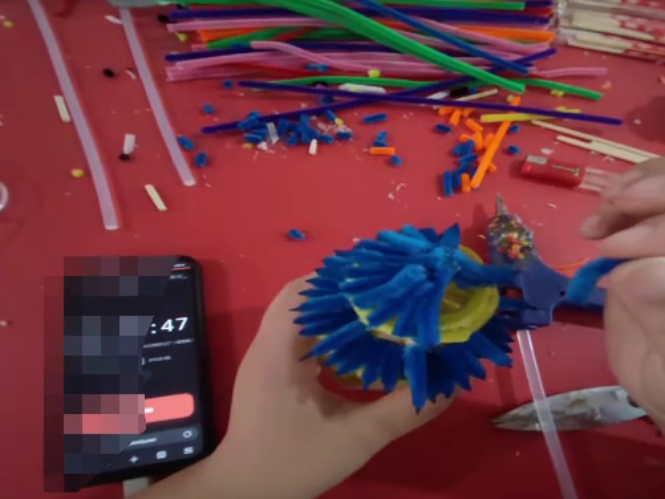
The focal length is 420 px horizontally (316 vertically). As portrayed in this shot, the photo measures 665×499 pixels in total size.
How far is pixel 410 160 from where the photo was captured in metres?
0.319

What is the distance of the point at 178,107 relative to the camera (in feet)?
1.140

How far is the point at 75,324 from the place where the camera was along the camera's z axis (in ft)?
0.832

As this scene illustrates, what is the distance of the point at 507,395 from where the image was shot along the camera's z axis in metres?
0.234

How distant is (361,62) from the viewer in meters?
0.360

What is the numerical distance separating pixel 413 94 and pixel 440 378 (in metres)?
0.310

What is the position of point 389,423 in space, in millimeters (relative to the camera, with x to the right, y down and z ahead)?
(23, 93, 159)

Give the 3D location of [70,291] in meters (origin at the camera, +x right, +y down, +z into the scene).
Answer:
(-0.145, 0.033, 0.255)

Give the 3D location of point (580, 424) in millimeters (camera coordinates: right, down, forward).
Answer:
(147, 137, 219)

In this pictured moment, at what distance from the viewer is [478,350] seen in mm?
145

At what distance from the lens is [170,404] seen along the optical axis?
234 mm

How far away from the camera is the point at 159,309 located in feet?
0.847

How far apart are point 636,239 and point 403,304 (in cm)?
6.4

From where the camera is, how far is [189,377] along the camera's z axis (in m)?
0.243
